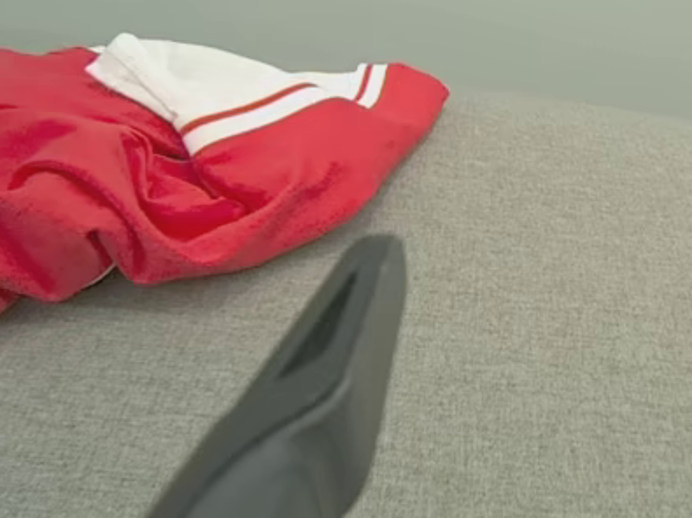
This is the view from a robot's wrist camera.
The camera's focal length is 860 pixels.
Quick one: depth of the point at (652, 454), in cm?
25.0 centimeters.

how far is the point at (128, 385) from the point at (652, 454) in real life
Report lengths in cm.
15.8 centimeters.

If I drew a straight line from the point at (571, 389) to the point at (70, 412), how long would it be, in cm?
14.8 centimeters.

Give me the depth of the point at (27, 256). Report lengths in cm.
28.0 centimeters.

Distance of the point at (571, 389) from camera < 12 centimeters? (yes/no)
No.

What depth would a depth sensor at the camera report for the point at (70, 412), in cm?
26.5 centimeters.

